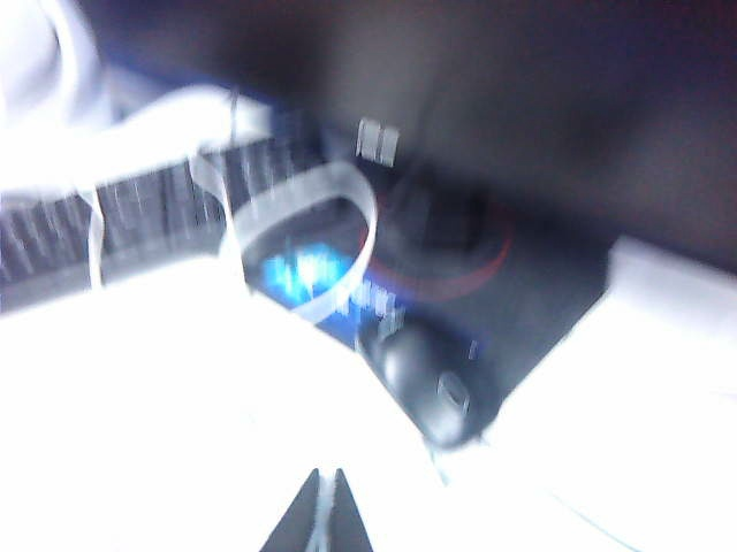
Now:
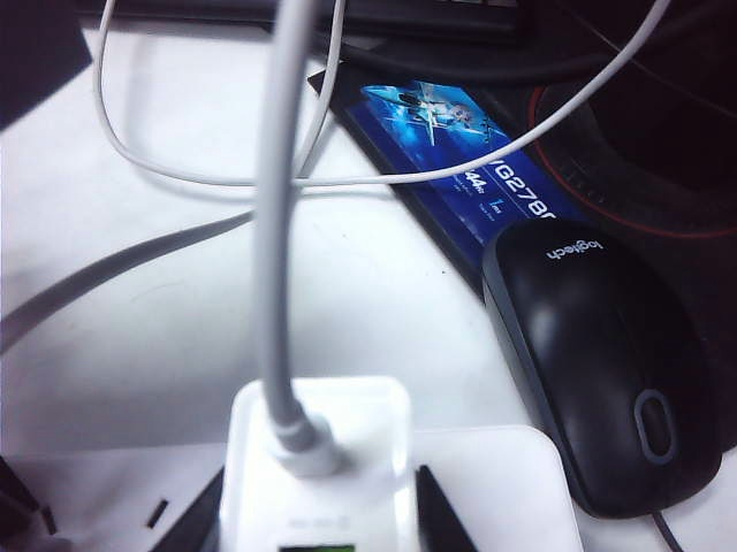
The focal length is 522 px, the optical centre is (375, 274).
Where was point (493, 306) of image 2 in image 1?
[372, 366]
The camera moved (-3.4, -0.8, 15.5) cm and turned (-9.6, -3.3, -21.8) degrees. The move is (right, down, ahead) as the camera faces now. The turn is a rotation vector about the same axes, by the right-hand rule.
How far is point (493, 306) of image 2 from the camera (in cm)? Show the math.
Match in image 1: (372, 366)
Lens distortion: small
With the camera's turn undone = (372, 366) rotated by (9.6, 3.3, 21.8) degrees = (384, 278)
Shift in x = 384 - 493 = -109 px
Pixels from centre = 384 - 375 = 9 px
Depth = (focal length * move right - pixels from centre * move ahead) / shift = (522 * (-3.4) - 9 * 15.5) / (-109) = (-1774.8 - 139.5) / (-109) = -1914.3 / (-109) = 17.6 cm
